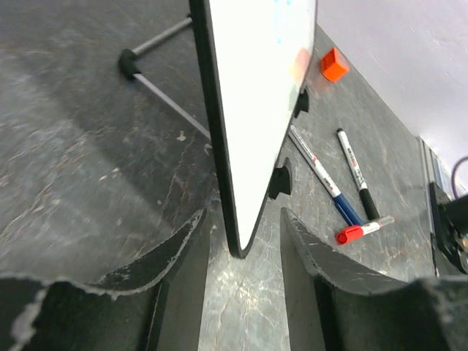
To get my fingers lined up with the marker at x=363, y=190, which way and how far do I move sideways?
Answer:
146 millimetres right
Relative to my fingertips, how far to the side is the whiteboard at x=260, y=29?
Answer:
8 millimetres right
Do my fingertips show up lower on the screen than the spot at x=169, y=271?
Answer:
no
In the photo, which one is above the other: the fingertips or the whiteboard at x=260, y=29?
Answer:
the whiteboard at x=260, y=29
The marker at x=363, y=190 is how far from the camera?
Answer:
396 millimetres
